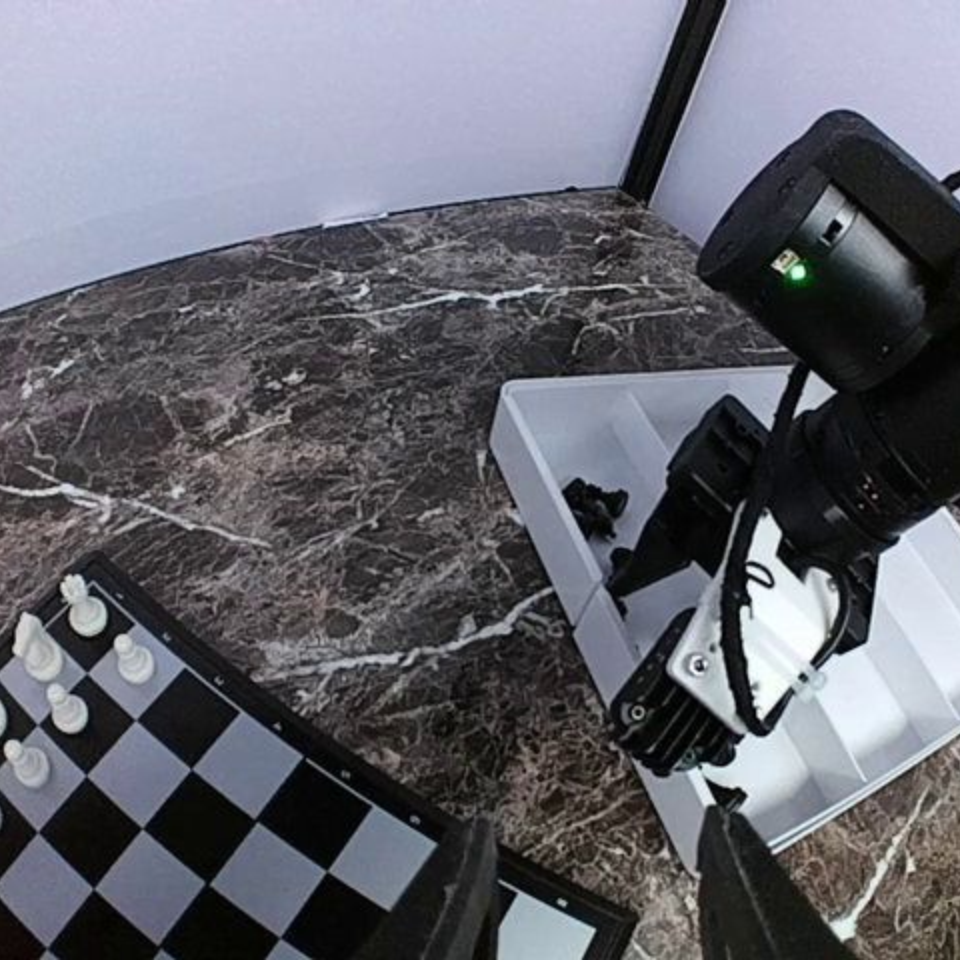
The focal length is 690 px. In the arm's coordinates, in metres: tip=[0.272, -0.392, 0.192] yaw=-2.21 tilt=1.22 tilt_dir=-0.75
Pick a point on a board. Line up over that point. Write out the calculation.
Board: at (203, 829)
Spot straight below the gripper: (460, 952)
Error right in the picture ≈ -0.101 m
Error up in the picture ≈ 0.027 m
Picture right, in the arm's axes = (cos(yaw), sin(yaw)) = (cos(-2.21), sin(-2.21)) = (-0.597, -0.803)
Picture up, in the arm's axes = (-sin(yaw), cos(yaw)) = (0.803, -0.597)
Move = error right × picture right + error up × picture up = -0.101 × (-0.597, -0.803) + 0.027 × (0.803, -0.597) = (0.082, 0.065) m
Target = tip + move = (0.272, -0.392) + (0.082, 0.065) = (0.354, -0.327) m
Length of the move = √(0.082² + 0.065²) = 0.105 m
Lined up already (within 0.02 m)? 0.105 ≥ 0.02, so no
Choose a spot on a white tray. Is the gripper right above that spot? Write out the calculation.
White tray: at (953, 649)
Spot straight below the gripper: (460, 952)
Error right in the picture ≈ 0.289 m
Error up in the picture ≈ 0.169 m
Picture right, in the arm's axes = (cos(yaw), sin(yaw)) = (cos(-2.21), sin(-2.21)) = (-0.597, -0.803)
Picture up, in the arm's axes = (-sin(yaw), cos(yaw)) = (0.803, -0.597)
Move = error right × picture right + error up × picture up = 0.289 × (-0.597, -0.803) + 0.169 × (0.803, -0.597) = (-0.037, -0.333) m
Target = tip + move = (0.272, -0.392) + (-0.037, -0.333) = (0.235, -0.725) m
Length of the move = √((-0.037)² + (-0.333)²) = 0.335 m
Lined up (within 0.02 m)? 0.335 ≥ 0.02, so no
